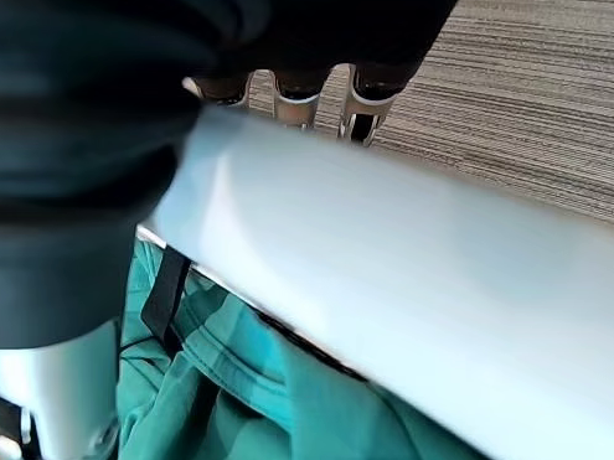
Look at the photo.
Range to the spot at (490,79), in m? ~0.684 meters
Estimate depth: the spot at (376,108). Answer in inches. ~5.3 inches
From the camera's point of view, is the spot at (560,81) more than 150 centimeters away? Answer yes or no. no
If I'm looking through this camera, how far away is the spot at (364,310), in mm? ~72 millimeters
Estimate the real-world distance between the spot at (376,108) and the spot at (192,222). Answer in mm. ~78 millimeters
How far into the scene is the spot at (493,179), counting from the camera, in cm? ~61.7 centimeters
